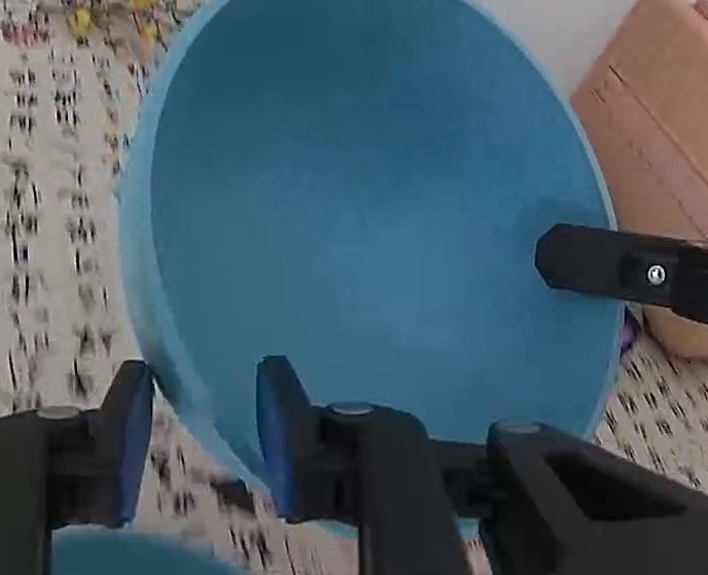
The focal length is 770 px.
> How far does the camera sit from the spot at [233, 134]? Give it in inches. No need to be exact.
Close to 8 inches.
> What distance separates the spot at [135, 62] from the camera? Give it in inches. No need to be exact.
Its depth is about 24 inches.
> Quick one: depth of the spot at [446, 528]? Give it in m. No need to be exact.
0.08 meters or so.
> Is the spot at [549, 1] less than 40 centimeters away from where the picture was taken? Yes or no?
no
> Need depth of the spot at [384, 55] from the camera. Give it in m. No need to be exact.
Approximately 0.22 meters.
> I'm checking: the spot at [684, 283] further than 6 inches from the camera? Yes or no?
yes
